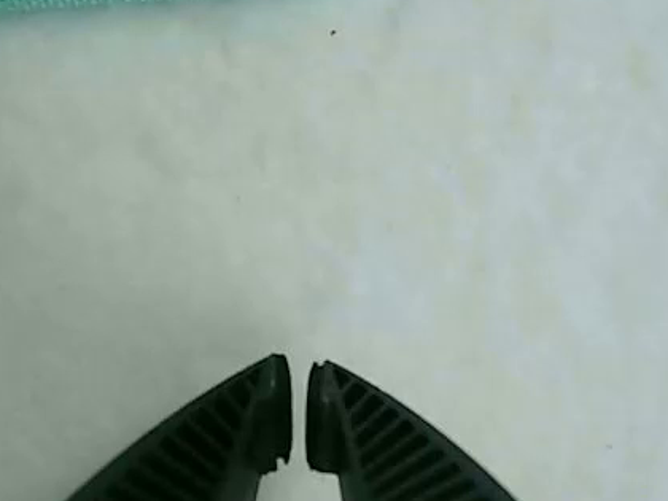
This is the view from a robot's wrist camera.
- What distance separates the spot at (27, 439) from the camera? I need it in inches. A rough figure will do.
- About 6 inches.
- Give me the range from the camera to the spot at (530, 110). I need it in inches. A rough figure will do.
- Depth: 7 inches.
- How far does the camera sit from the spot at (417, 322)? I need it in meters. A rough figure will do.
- 0.16 meters from the camera.
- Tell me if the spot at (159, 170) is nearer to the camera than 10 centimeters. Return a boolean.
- false
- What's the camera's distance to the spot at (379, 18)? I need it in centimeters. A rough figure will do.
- Somewhere near 17 centimeters.
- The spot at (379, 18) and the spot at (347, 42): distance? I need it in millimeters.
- Around 10 millimeters.
